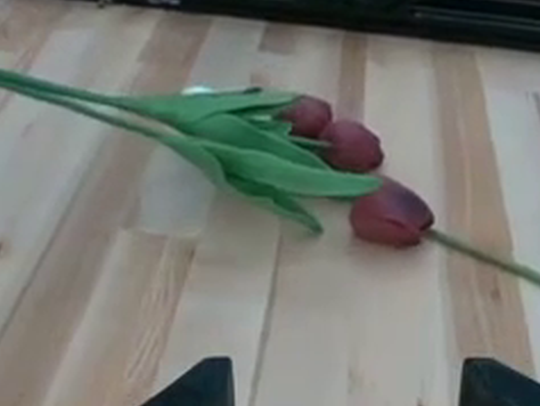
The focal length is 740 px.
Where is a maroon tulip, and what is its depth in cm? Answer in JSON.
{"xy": [393, 215], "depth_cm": 41.6}
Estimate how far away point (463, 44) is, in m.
0.626
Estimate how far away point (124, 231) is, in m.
0.413
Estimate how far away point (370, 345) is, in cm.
36.4
